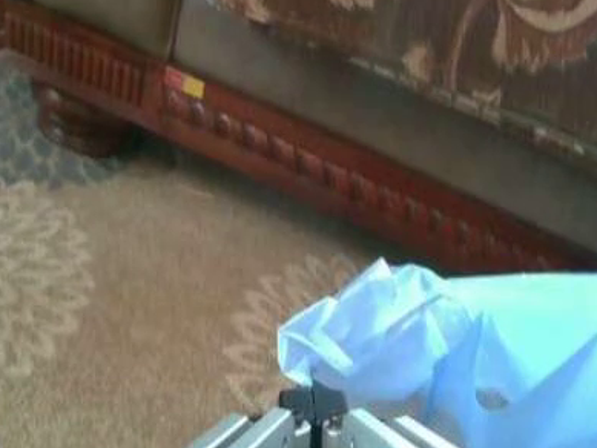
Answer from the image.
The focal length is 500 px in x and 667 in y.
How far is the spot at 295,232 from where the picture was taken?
79.6 centimeters
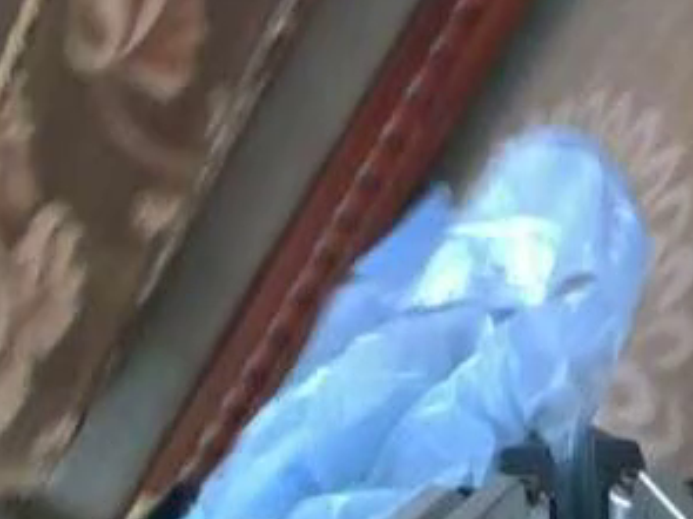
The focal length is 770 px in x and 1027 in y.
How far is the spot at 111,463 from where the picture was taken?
86.5 centimeters
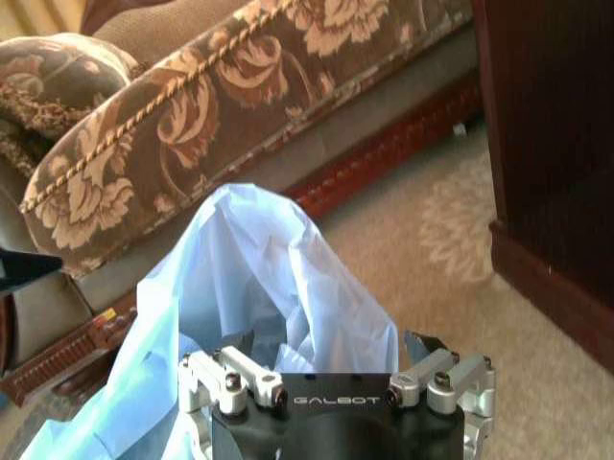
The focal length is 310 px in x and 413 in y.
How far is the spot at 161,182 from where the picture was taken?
64.8 centimeters
